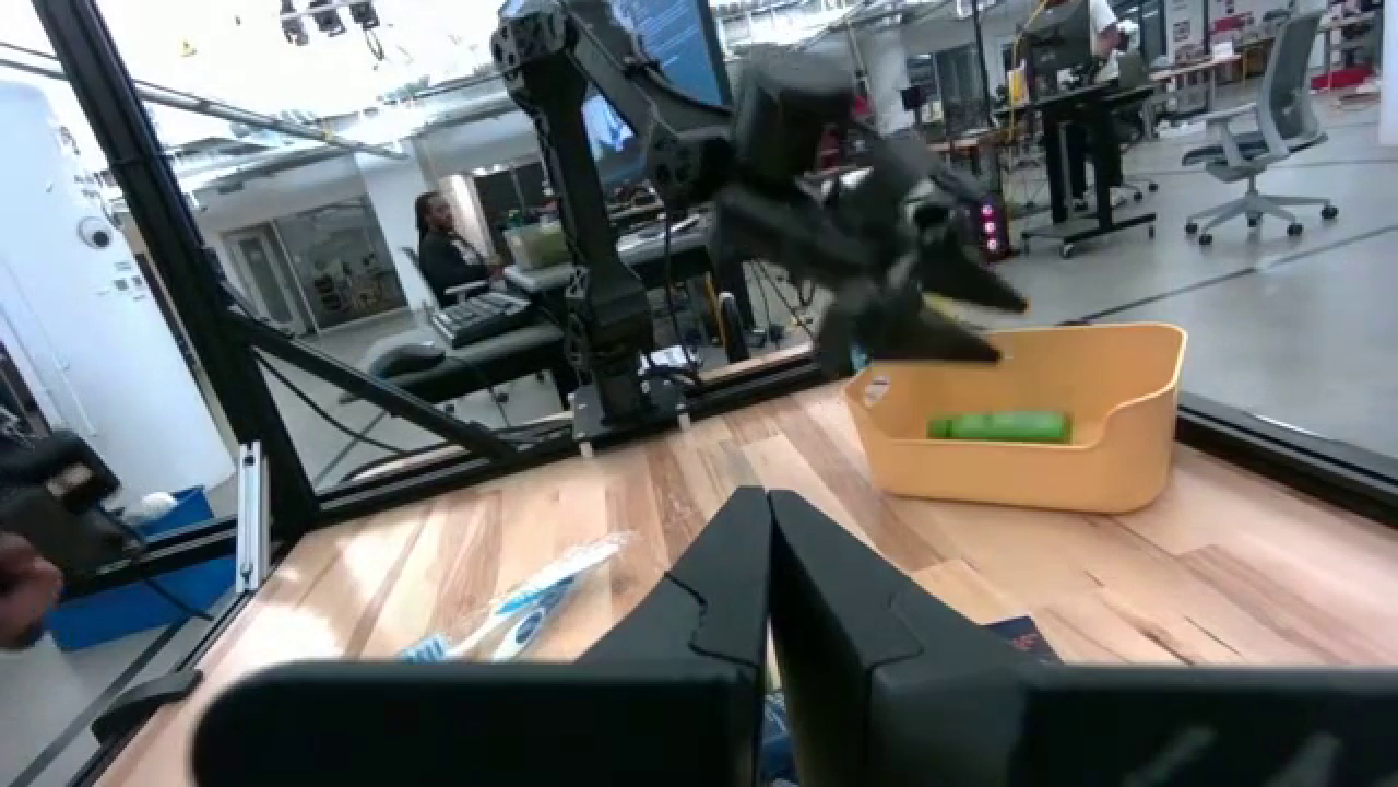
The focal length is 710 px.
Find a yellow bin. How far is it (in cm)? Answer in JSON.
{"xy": [1095, 372], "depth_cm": 51.4}
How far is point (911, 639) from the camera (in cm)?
6.2
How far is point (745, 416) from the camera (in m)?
0.76
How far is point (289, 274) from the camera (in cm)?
435.5
